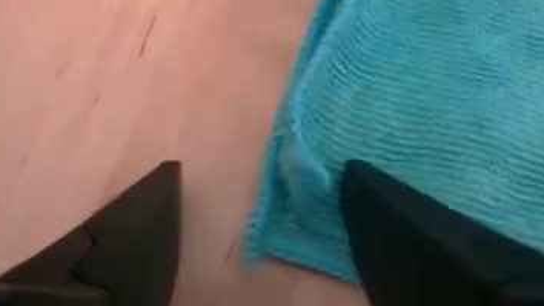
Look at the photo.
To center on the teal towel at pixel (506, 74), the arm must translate right.
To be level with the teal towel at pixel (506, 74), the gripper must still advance 0.3 in.
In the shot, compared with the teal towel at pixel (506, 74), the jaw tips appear lower.
